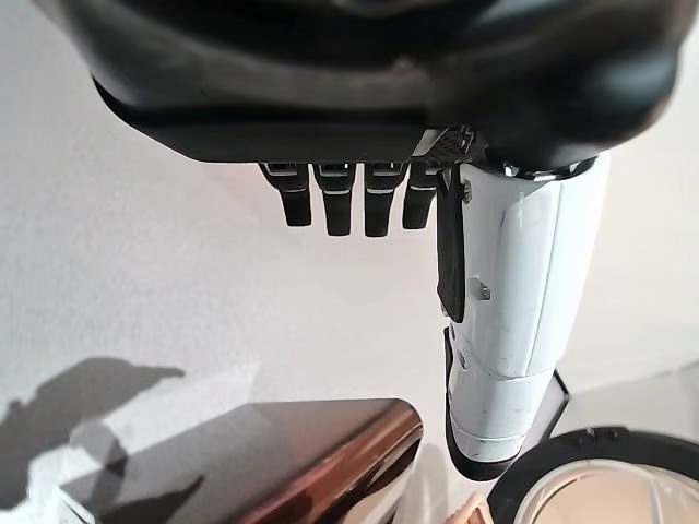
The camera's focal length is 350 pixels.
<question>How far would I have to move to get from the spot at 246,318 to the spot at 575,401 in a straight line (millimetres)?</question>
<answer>1454 millimetres</answer>
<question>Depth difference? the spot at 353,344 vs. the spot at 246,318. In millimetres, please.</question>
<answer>164 millimetres</answer>
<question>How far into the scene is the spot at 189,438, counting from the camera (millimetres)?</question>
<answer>526 millimetres</answer>
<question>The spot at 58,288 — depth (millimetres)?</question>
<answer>494 millimetres</answer>
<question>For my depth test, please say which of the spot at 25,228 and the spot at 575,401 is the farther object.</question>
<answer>the spot at 575,401</answer>
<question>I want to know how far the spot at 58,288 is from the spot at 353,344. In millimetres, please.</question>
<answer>559 millimetres</answer>
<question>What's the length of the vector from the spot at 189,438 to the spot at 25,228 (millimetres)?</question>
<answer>382 millimetres</answer>
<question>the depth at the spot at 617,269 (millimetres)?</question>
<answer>1354 millimetres</answer>
